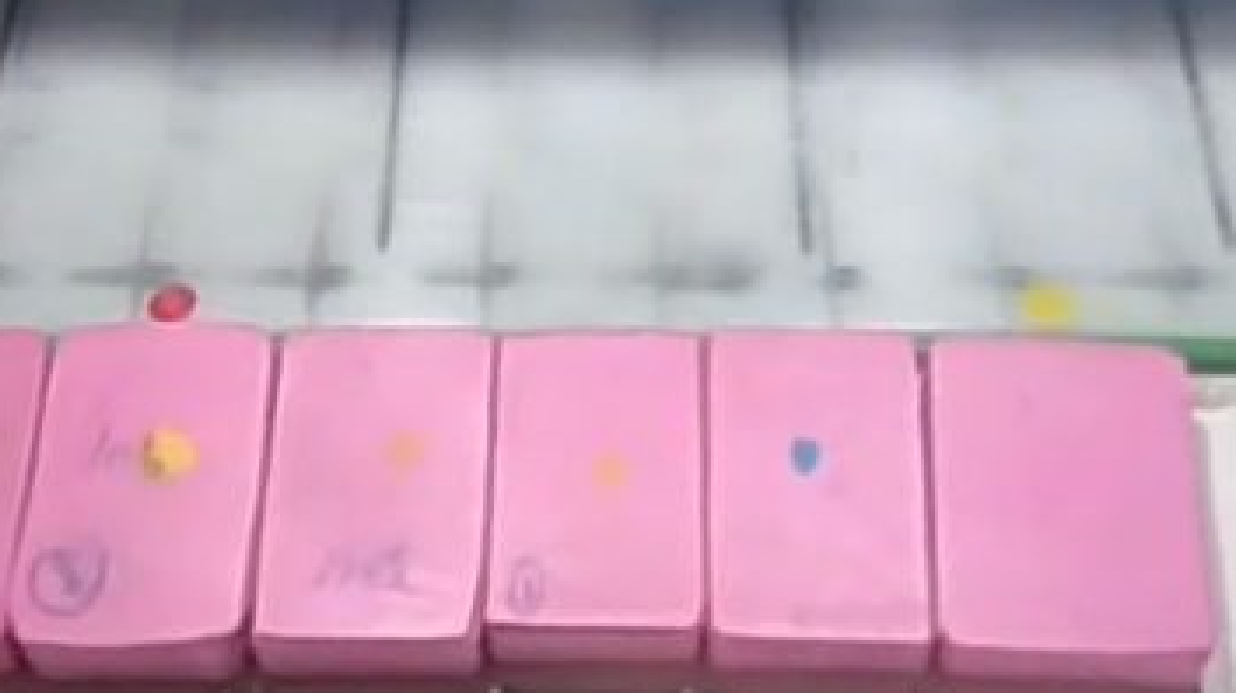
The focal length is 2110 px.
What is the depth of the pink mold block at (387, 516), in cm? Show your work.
Edges: (376, 330), (363, 692)
Physical size ≈ 7.5 cm
Size in pixels = √((376 − 363)² + (692 − 330)²) = 362 px
Distance = focal length × physical size / size in pixels = 2110 × 7.5 / 362 = 43.7 cm
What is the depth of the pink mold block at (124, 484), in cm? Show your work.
Edges: (162, 320), (117, 692)
Physical size ≈ 7.6 cm
Size in pixels = √((162 − 117)² + (692 − 320)²) = 375 px
Distance = focal length × physical size / size in pixels = 2110 × 7.6 / 375 = 42.8 cm
